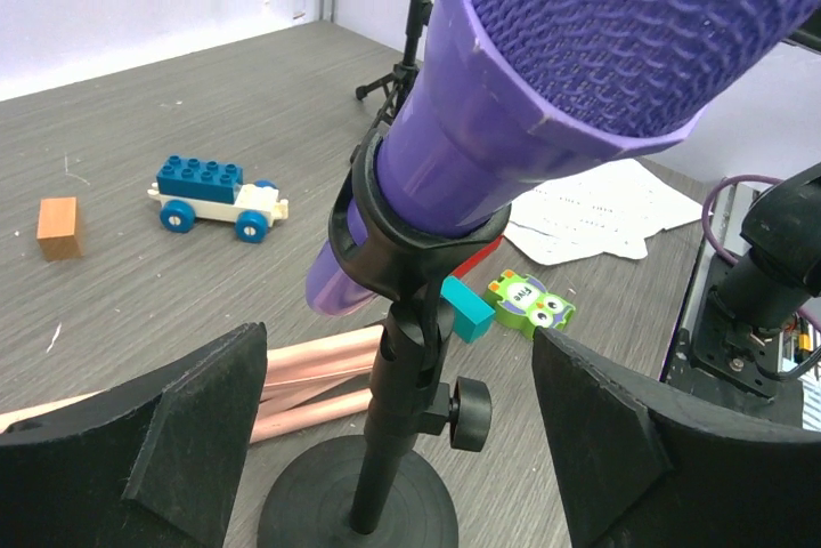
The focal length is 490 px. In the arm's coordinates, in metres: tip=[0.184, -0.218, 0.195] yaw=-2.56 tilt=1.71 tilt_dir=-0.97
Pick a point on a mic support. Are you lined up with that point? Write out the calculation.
Mic support: at (358, 496)
Where the gripper would land if lowered straight down: (398, 335)
Error right in the picture ≈ 0.000 m
Error up in the picture ≈ 0.007 m (measured parallel to the ground, though from here the point appears below the landing spot)
Picture right, in the arm's axes = (cos(yaw), sin(yaw)) = (cos(-2.56), sin(-2.56)) = (-0.836, -0.549)
Picture up, in the arm's axes = (-sin(yaw), cos(yaw)) = (0.549, -0.836)
Move = error right · picture right + error up · picture up = 0.000 · (-0.836, -0.549) + 0.007 · (0.549, -0.836) = (0.004, -0.006) m
New position = tip + move = (0.184, -0.218) + (0.004, -0.006) = (0.188, -0.224) m
Length of the move = √(0.004² + (-0.006)²) = 0.007 m
Lined up (within 0.02 m)? 0.007 < 0.02, so yes
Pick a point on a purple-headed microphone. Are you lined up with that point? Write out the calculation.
Purple-headed microphone: at (566, 86)
Where the gripper would land if lowered straight down: (398, 335)
Error right in the picture ≈ 0.013 m
Error up in the picture ≈ -0.024 m (measured parallel to the ground, though from here the point appears above the landing spot)
Picture right, in the arm's axes = (cos(yaw), sin(yaw)) = (cos(-2.56), sin(-2.56)) = (-0.836, -0.549)
Picture up, in the arm's axes = (-sin(yaw), cos(yaw)) = (0.549, -0.836)
Move = error right · picture right + error up · picture up = 0.013 · (-0.836, -0.549) + (-0.024) · (0.549, -0.836) = (-0.024, 0.013) m
New position = tip + move = (0.184, -0.218) + (-0.024, 0.013) = (0.160, -0.205) m
Length of the move = √((-0.024)² + 0.013²) = 0.027 m
Lined up (within 0.02 m)? 0.027 ≥ 0.02, so no
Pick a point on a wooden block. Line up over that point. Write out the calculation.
Wooden block: at (59, 216)
Where the gripper would land if lowered straight down: (398, 335)
Error right in the picture ≈ -0.250 m
Error up in the picture ≈ 0.220 m
Picture right, in the arm's axes = (cos(yaw), sin(yaw)) = (cos(-2.56), sin(-2.56)) = (-0.836, -0.549)
Picture up, in the arm's axes = (-sin(yaw), cos(yaw)) = (0.549, -0.836)
Move = error right · picture right + error up · picture up = -0.250 · (-0.836, -0.549) + 0.220 · (0.549, -0.836) = (0.330, -0.047) m
New position = tip + move = (0.184, -0.218) + (0.330, -0.047) = (0.514, -0.265) m
Length of the move = √(0.330² + (-0.047)²) = 0.333 m
Lined up before moving (within 0.02 m)? 0.333 ≥ 0.02, so no
